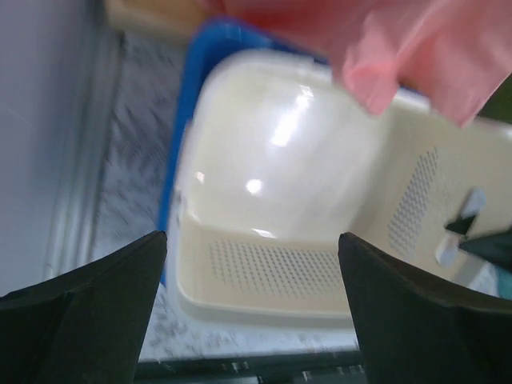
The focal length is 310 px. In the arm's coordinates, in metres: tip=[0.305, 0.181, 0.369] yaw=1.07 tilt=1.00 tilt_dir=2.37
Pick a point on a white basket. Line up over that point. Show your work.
White basket: pixel (289, 168)
Where the gripper would land: (165, 224)
Gap right in the image ≈ 0.167 m
Gap up in the image ≈ 0.083 m
Image right, in the arm's axes = (cos(yaw), sin(yaw)) = (cos(1.07), sin(1.07)) = (0.480, 0.877)
Image up, in the arm's axes = (-sin(yaw), cos(yaw)) = (-0.877, 0.480)
Move = gap right × image right + gap up × image up = 0.167 × (0.480, 0.877) + 0.083 × (-0.877, 0.480) = (0.007, 0.186) m
New position = tip + move = (0.305, 0.181) + (0.007, 0.186) = (0.312, 0.367) m
Distance to move = √(0.007² + 0.186²) = 0.186 m
Lined up to begin with (within 0.02 m)? 0.186 ≥ 0.02, so no
